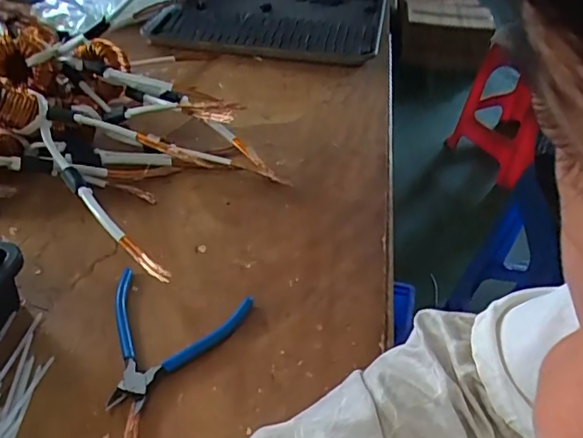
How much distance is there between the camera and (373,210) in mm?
636

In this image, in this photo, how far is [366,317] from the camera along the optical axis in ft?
1.665

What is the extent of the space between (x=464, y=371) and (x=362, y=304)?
145 mm

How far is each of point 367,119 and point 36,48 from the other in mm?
443

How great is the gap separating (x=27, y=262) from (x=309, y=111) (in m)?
0.431

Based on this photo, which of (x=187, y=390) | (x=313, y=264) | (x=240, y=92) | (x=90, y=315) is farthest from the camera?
(x=240, y=92)

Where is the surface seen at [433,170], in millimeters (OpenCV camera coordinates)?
(510, -175, 2001)

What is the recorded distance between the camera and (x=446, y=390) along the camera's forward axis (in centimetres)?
37.8

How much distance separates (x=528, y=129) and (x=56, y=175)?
180.3cm

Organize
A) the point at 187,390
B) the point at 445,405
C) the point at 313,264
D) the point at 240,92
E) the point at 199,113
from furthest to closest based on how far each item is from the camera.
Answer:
the point at 240,92, the point at 199,113, the point at 313,264, the point at 187,390, the point at 445,405

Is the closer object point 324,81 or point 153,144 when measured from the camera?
point 153,144

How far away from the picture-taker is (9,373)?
16.78 inches

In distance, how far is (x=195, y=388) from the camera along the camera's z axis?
43.4cm

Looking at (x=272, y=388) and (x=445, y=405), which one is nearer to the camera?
(x=445, y=405)

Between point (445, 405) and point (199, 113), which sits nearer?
point (445, 405)

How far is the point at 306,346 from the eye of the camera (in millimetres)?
478

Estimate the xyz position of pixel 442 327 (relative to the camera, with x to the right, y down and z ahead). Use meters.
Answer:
(0.111, 0.080, 0.411)

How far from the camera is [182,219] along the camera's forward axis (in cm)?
58.5

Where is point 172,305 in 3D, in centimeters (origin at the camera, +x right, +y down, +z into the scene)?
(-10.9, 7.9, 48.8)

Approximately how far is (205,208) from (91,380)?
0.750ft

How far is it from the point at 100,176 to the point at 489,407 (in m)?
0.445

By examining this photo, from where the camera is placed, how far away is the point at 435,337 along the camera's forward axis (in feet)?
1.376

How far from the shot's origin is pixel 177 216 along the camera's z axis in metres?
0.585
